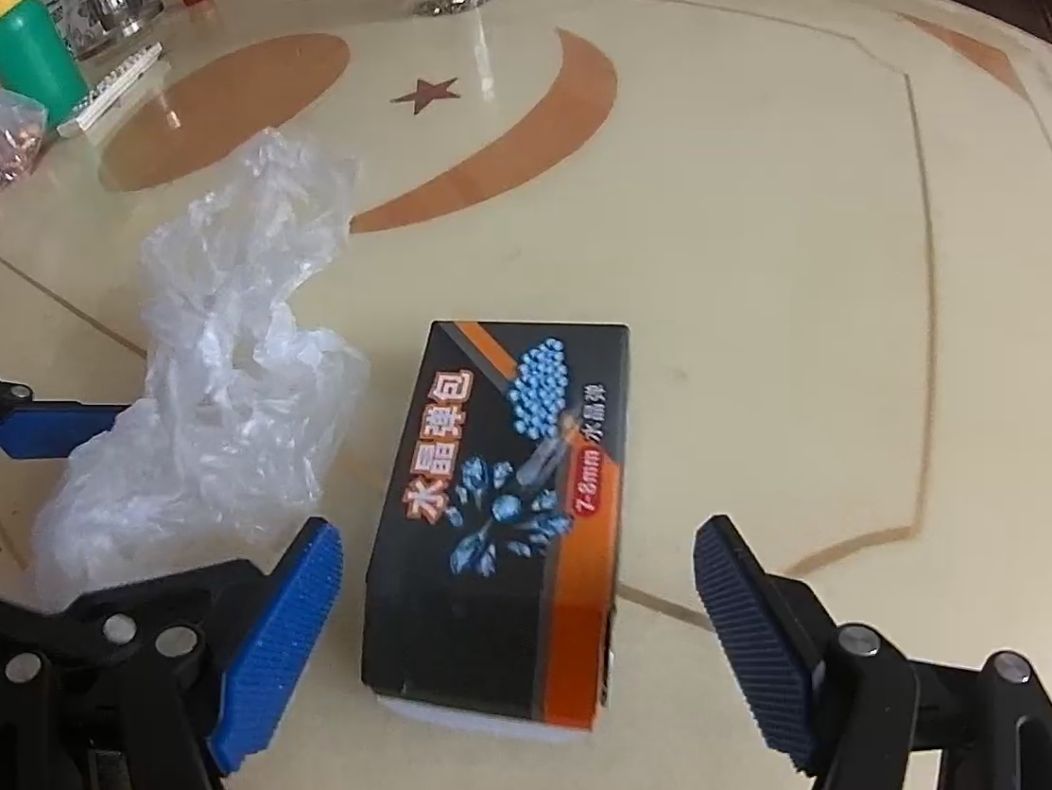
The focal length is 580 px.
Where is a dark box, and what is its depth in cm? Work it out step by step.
Position in the image: (493, 561)
Endpoints: (382, 510), (619, 529)
Apparent size = sqrt((619 - 382)**2 + (529 - 510)**2) = 238 px
Physical size ~ 5.0 cm
Distance from the camera = focal length * physical size / apparent size = 580 * 5.0 / 238 = 12.2 cm
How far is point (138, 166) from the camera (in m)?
0.302
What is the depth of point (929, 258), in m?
0.176
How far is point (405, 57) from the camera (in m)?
0.313
